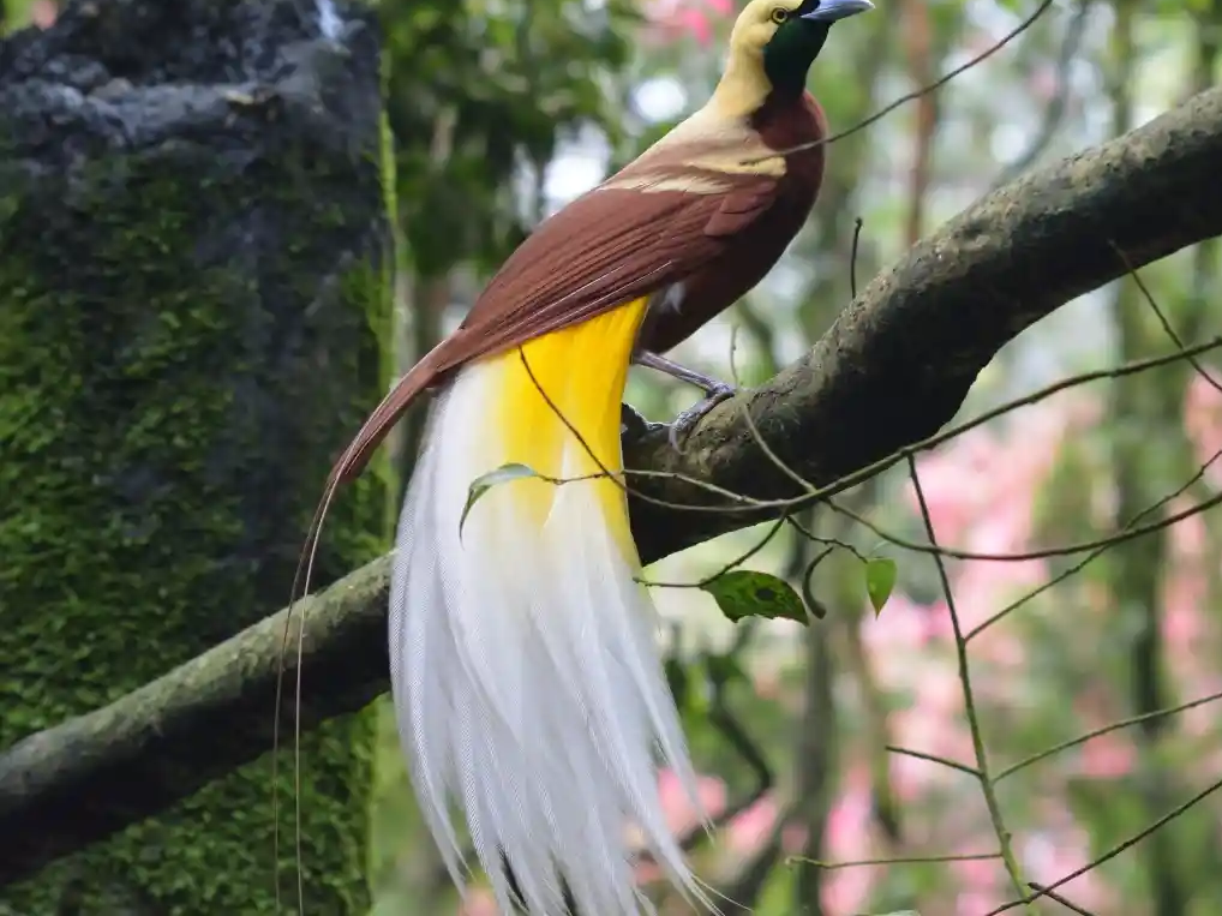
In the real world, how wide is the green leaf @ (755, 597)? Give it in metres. 0.019
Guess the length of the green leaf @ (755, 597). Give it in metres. 0.046
